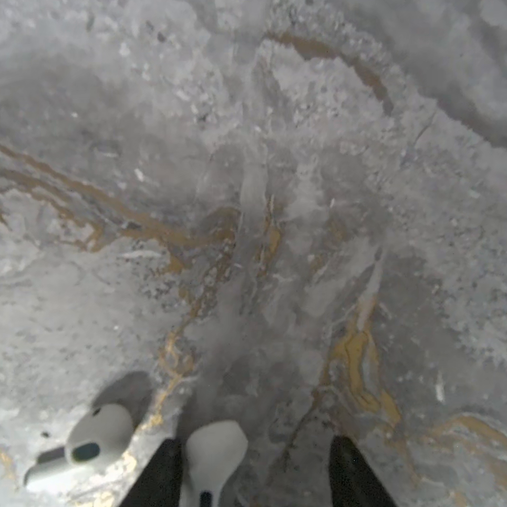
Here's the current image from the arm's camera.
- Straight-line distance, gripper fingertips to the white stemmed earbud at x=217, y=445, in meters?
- From the fingertips, the distance to the white stemmed earbud at x=217, y=445 comes to 0.010 m.
